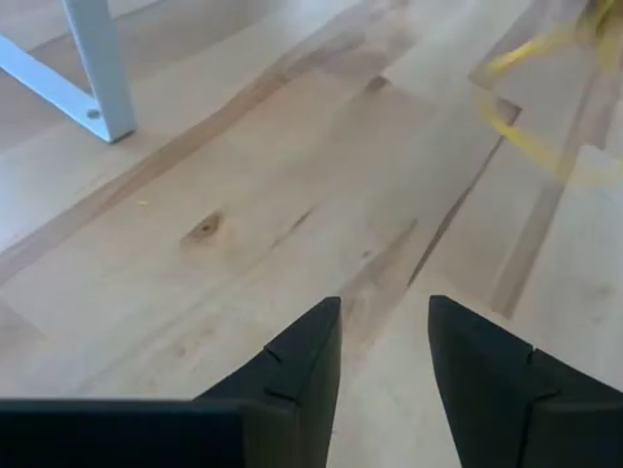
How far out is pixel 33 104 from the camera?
209 millimetres

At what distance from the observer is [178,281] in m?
0.165

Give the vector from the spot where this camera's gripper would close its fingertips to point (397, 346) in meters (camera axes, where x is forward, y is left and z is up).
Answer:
(0.050, -0.013, -0.023)

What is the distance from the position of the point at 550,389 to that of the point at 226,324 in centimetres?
11.9

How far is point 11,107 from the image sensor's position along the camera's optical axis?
8.12 inches

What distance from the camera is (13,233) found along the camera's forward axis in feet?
0.555

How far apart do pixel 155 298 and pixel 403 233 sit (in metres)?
0.107

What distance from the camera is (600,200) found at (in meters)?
0.220

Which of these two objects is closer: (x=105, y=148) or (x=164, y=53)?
(x=105, y=148)

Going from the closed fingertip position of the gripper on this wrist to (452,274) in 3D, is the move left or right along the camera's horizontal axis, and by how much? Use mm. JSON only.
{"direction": "right", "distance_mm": 42}

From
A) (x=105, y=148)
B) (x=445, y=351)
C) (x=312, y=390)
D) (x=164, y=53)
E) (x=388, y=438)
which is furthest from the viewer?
(x=164, y=53)

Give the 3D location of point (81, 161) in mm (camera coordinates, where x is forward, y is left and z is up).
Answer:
(193, 100, 31)

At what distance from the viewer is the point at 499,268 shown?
0.607ft

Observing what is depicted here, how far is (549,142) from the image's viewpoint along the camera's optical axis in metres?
0.244

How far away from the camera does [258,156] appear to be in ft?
0.682

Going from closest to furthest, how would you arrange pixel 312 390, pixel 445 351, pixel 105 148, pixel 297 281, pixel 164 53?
pixel 312 390 → pixel 445 351 → pixel 297 281 → pixel 105 148 → pixel 164 53

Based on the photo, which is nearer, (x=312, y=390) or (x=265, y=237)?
(x=312, y=390)

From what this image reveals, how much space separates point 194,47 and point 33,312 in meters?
0.171

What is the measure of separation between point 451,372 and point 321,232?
10.6cm

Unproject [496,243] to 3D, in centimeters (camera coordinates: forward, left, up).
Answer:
(19.3, -8.8, -0.5)

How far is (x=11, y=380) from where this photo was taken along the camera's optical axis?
0.457 ft

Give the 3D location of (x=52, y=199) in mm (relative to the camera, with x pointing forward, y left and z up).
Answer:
(180, 104, 14)

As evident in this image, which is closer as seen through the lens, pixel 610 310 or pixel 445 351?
pixel 445 351

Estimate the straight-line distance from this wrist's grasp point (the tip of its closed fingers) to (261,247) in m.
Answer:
0.082

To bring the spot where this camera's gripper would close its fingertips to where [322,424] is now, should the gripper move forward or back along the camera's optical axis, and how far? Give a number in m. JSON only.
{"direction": "back", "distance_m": 0.033}

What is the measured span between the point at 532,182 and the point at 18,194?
24.3 cm

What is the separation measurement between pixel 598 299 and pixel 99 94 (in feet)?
0.771
